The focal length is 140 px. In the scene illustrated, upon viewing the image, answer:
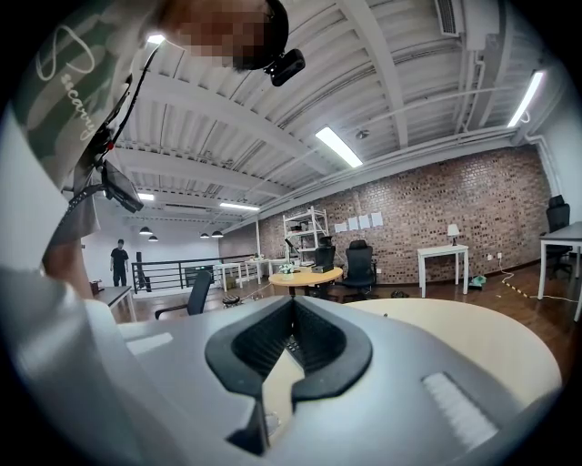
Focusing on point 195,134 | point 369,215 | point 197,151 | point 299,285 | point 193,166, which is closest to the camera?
point 299,285

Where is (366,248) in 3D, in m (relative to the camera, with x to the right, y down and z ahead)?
(1.319, 0.357, 2.345)

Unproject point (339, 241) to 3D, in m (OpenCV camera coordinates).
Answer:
(1.087, 0.295, 3.252)

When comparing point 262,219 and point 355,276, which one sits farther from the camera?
point 262,219

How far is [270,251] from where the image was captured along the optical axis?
193.87 inches

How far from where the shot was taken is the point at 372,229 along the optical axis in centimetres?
274.1

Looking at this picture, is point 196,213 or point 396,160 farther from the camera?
point 196,213

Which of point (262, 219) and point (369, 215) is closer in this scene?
point (369, 215)

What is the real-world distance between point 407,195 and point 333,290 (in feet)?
8.384

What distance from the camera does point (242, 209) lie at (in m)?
5.037

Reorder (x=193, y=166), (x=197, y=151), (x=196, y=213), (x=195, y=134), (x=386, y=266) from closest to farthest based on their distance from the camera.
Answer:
(x=195, y=134) → (x=197, y=151) → (x=193, y=166) → (x=386, y=266) → (x=196, y=213)

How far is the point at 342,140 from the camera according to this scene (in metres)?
1.515

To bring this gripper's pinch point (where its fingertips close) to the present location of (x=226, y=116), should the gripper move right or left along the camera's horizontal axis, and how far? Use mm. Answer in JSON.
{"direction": "left", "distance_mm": 788}

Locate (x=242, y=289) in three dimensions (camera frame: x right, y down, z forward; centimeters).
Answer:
(-152.1, 174.2, 363.6)

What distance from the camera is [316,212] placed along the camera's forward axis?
128.31 inches

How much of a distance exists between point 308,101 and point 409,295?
11.083 feet

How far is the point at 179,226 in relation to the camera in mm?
4716

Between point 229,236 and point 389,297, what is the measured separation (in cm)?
637.2

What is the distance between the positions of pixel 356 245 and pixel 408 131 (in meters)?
2.447

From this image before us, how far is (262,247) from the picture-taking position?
17.292ft

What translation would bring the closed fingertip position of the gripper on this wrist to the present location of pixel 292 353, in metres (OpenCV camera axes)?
(-0.002, 0.365, 0.264)

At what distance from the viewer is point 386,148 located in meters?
2.395

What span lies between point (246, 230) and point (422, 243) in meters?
5.689

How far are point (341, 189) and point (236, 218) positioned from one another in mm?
4598

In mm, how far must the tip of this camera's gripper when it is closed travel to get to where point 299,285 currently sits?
1348

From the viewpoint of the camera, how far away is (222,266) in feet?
12.279

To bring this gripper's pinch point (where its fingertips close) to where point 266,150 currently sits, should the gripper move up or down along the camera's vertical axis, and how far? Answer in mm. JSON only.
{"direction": "up", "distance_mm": 1555}
